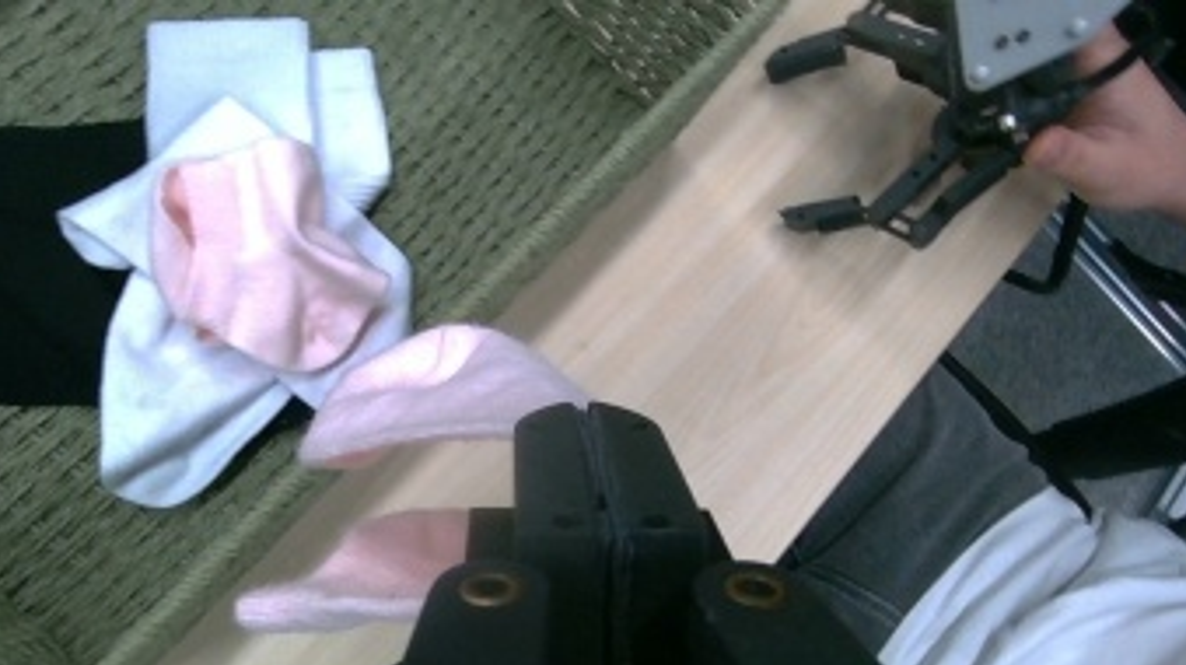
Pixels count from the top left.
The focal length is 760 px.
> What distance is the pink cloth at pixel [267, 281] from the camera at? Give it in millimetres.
It's 293 mm away.
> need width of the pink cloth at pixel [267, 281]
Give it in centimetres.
About 7 cm, judging by the image.
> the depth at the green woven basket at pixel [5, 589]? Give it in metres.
0.31 m, roughly.
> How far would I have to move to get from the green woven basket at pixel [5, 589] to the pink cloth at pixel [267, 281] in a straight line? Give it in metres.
Around 0.17 m, point to point.
